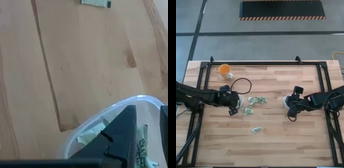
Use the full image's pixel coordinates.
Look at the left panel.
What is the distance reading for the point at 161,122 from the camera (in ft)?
0.326

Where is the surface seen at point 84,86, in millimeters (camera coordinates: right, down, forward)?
(2, 2, 202)

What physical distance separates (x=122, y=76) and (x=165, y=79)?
0.162 ft

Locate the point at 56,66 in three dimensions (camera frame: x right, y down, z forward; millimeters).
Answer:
(-23, -15, 202)

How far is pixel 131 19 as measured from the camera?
231mm

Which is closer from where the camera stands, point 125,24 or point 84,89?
point 84,89

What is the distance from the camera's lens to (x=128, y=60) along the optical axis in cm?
21.7

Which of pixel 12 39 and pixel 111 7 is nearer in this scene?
pixel 12 39

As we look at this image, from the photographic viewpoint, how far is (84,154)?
2.45 inches

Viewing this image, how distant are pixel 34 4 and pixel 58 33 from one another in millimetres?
35

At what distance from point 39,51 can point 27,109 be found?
5.1 cm

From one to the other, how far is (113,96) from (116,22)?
8.1 cm

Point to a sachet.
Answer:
[141, 155]

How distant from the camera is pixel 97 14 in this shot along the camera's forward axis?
0.736 feet

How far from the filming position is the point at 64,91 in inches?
7.80

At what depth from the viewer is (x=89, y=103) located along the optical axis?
19.9cm

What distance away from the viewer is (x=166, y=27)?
9.33 inches
